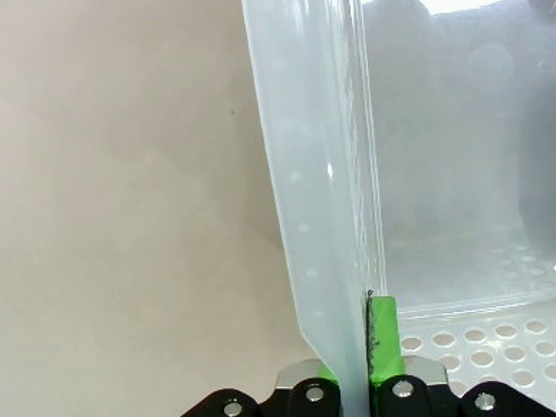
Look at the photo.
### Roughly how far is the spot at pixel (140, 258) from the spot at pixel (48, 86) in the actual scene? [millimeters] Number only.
71

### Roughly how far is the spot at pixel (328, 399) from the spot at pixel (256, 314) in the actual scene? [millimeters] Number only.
104

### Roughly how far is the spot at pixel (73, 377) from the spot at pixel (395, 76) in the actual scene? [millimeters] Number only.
195

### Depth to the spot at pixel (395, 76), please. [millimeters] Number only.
164

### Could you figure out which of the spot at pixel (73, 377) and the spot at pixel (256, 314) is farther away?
spot at pixel (73, 377)

